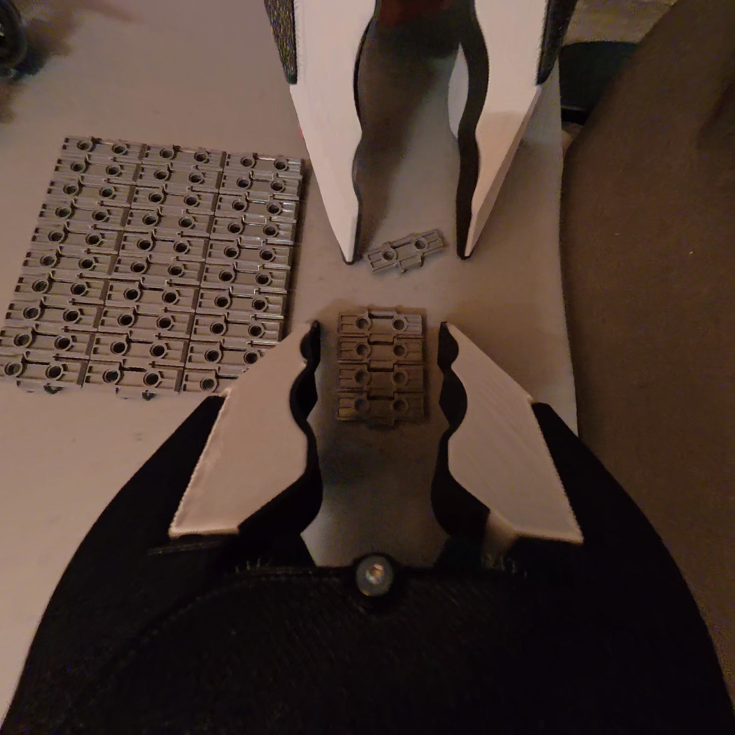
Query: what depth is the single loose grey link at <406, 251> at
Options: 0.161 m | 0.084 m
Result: 0.161 m
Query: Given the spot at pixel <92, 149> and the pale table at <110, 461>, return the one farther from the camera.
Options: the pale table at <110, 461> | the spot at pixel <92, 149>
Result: the spot at pixel <92, 149>
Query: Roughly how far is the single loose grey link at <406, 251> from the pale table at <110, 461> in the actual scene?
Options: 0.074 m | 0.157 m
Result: 0.157 m
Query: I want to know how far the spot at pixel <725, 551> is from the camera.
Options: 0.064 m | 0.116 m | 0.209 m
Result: 0.116 m
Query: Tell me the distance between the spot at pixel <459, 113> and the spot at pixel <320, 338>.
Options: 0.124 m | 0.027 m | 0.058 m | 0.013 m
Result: 0.124 m
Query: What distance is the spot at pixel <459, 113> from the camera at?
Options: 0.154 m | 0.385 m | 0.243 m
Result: 0.154 m
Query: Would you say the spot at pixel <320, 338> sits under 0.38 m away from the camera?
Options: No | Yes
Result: Yes
